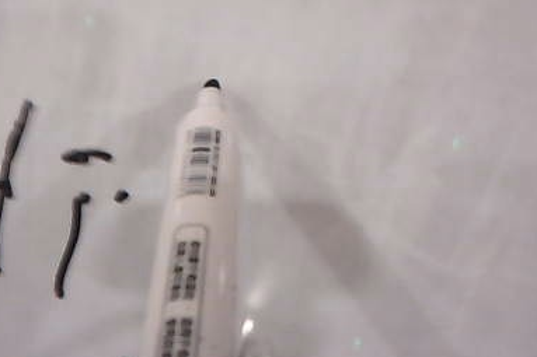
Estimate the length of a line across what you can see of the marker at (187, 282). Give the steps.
True span ≈ 1.5 cm
Edge pixels: (151, 278), (236, 289)
Span in pixels = √((236 − 151)² + (289 − 278)²) = 86 px
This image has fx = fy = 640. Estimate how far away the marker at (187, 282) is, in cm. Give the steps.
Distance = focal length × true span / span in pixels = 640 × 1.5 / 86 = 11.2 cm
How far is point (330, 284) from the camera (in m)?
0.204
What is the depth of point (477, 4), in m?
0.172
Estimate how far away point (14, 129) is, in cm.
20.7
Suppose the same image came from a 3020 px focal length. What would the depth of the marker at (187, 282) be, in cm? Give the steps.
Distance = focal length × true span / span in pixels = 3020 × 1.5 / 86 = 52.7 cm
